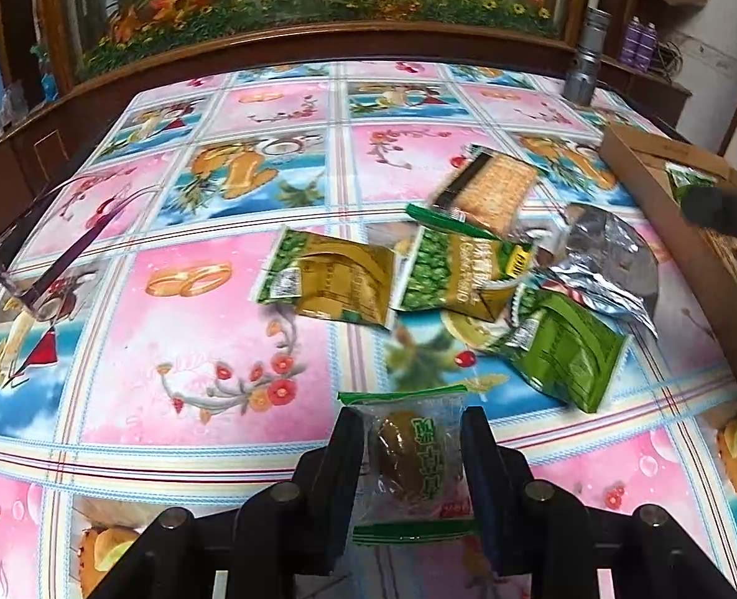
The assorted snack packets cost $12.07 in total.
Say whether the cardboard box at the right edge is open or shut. The cardboard box is open at the top.
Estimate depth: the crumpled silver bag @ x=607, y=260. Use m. 0.171
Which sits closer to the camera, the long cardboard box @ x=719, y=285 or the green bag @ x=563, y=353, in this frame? green bag
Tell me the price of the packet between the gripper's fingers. Can't tell from the photo.
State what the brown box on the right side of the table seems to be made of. It seems to be made of cardboard.
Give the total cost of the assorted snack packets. The assorted snack packets cost $12.07 in total.
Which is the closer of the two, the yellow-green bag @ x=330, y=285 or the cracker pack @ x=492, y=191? yellow-green bag
